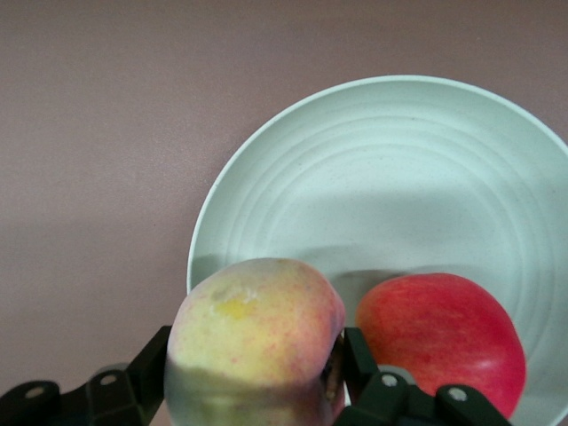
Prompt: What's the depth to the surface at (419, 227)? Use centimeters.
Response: 20.5 centimeters

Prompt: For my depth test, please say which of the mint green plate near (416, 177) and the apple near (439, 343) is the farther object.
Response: the mint green plate

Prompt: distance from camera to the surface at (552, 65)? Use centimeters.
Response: 19.5 centimeters

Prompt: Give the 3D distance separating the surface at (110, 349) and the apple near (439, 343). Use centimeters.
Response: 20.6 centimeters

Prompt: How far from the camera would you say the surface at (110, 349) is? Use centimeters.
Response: 23.0 centimeters

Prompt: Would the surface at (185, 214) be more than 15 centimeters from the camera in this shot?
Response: yes

